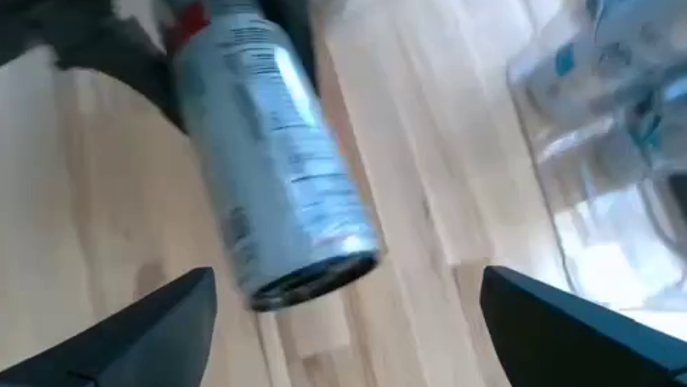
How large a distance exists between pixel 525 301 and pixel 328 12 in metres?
0.283

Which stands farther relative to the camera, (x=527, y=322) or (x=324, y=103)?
(x=324, y=103)

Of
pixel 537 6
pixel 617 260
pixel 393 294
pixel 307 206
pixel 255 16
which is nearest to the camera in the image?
pixel 307 206

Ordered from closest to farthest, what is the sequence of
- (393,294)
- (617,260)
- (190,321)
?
1. (190,321)
2. (393,294)
3. (617,260)

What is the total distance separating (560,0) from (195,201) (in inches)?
16.81

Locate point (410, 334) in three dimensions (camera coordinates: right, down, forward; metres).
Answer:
(0.043, 0.091, 0.298)

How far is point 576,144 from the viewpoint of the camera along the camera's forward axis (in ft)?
1.385

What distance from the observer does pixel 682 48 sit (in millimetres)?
321

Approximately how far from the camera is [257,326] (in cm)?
26.0

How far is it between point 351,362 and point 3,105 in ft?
0.816

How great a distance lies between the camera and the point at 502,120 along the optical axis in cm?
39.6

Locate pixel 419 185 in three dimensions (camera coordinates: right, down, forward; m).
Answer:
(0.054, -0.005, 0.339)

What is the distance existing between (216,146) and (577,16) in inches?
13.12

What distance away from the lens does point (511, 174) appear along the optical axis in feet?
1.244

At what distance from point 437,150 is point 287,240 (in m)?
0.229

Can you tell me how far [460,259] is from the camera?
33.3 centimetres

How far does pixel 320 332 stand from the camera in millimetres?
274

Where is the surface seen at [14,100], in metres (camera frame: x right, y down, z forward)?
(-0.185, -0.052, 0.244)

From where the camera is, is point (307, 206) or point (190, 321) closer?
point (190, 321)

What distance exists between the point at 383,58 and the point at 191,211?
0.640 ft

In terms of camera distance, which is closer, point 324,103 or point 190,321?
point 190,321

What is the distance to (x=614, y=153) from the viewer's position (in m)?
0.411

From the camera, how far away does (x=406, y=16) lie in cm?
39.0
